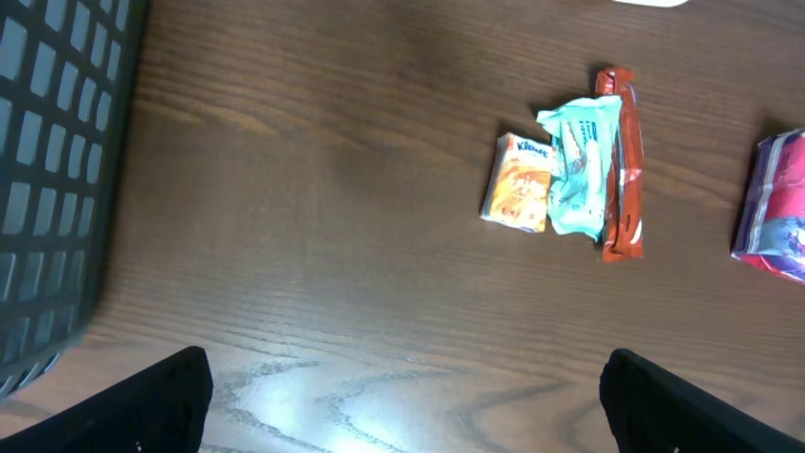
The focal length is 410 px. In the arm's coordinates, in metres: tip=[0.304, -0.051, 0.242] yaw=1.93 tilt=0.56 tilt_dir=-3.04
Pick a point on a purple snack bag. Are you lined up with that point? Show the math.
Purple snack bag: pixel (770, 243)
Going straight down, the gripper lands at: (355, 292)
Offset right in the image: about 0.350 m
Offset up in the image: about 0.045 m
Image right, in the arm's axes = (cos(yaw), sin(yaw)) = (cos(1.93), sin(1.93)) = (-0.352, 0.936)
Image up, in the arm's axes = (-sin(yaw), cos(yaw)) = (-0.936, -0.352)
Move = offset right * image right + offset up * image up = 0.350 * (-0.352, 0.936) + 0.045 * (-0.936, -0.352) = (-0.165, 0.312) m
Target = tip + move = (0.304, -0.051) + (-0.165, 0.312) = (0.139, 0.261) m
Distance to move = sqrt((-0.165)^2 + 0.312^2) = 0.353 m
Lined up (within 0.02 m)? 0.353 >= 0.02, so no
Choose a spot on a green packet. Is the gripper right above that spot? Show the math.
Green packet: pixel (580, 125)
Going straight down, the gripper lands at: (355, 292)
Offset right in the image: about 0.180 m
Offset up in the image: about 0.140 m
Image right, in the arm's axes = (cos(yaw), sin(yaw)) = (cos(1.93), sin(1.93)) = (-0.352, 0.936)
Image up, in the arm's axes = (-sin(yaw), cos(yaw)) = (-0.936, -0.352)
Move = offset right * image right + offset up * image up = 0.180 * (-0.352, 0.936) + 0.140 * (-0.936, -0.352) = (-0.194, 0.119) m
Target = tip + move = (0.304, -0.051) + (-0.194, 0.119) = (0.110, 0.068) m
Distance to move = sqrt((-0.194)^2 + 0.119^2) = 0.228 m
Lined up (within 0.02 m)? 0.228 >= 0.02, so no
